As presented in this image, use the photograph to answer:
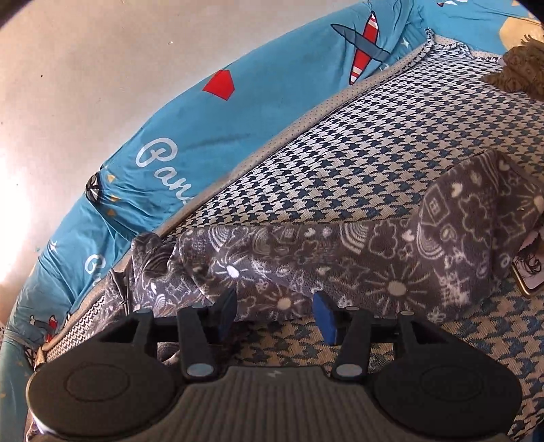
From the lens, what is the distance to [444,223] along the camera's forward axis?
164 millimetres

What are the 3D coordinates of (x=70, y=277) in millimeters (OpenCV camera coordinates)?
(-512, 104, 482)

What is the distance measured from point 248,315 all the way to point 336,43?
51.4 centimetres

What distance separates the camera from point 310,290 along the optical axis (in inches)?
8.50

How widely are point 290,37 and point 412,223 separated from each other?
0.43 m

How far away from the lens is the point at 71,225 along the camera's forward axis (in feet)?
1.45

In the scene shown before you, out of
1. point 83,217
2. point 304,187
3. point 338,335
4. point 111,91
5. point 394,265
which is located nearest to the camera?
point 338,335

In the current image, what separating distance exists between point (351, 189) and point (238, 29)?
1.407ft

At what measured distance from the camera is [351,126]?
1.171 feet

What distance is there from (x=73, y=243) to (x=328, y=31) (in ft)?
2.38

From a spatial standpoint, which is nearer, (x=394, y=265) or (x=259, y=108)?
(x=394, y=265)

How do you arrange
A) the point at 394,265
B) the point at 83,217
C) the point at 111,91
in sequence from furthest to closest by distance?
the point at 83,217 → the point at 111,91 → the point at 394,265

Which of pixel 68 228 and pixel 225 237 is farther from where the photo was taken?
pixel 68 228

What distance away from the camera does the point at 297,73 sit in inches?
16.12

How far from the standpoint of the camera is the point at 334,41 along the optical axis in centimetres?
38.9

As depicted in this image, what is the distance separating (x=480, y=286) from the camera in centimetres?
13.4

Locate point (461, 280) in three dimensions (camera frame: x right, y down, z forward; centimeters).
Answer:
(13.6, 3.2, 14.5)

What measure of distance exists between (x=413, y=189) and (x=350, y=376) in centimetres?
24.9

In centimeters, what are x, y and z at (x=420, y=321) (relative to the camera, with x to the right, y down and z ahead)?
(5.4, 3.1, 7.7)

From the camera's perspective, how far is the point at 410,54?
39.6 centimetres

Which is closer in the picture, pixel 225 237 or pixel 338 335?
pixel 338 335

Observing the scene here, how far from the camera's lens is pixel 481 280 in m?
0.13

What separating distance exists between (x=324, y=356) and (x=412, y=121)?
0.33m
